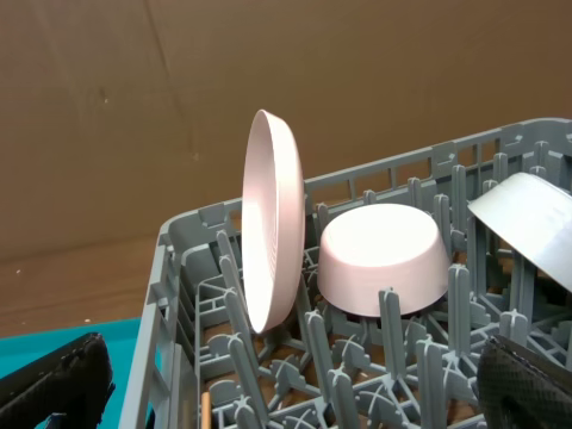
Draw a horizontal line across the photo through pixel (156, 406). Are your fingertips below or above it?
above
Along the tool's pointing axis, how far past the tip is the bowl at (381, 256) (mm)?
184 mm
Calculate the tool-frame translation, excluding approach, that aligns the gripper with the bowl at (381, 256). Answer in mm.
67 mm to the right, then 82 mm down
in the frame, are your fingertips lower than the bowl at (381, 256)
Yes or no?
yes
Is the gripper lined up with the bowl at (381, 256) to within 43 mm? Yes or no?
no
